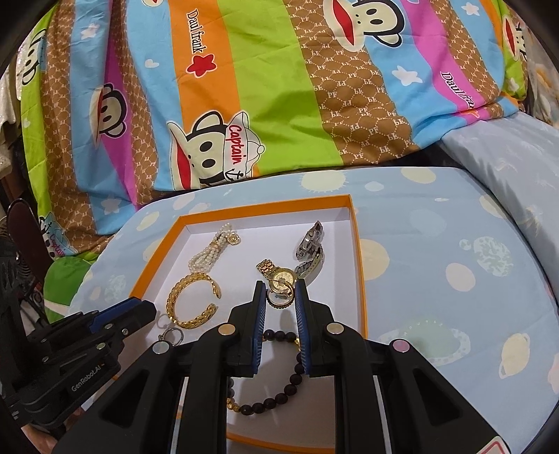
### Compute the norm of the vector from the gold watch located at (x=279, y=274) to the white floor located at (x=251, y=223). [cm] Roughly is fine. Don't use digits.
nine centimetres

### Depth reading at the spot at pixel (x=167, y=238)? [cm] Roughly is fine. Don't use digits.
twenty-three centimetres

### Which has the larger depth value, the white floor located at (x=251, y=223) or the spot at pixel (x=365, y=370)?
the white floor located at (x=251, y=223)

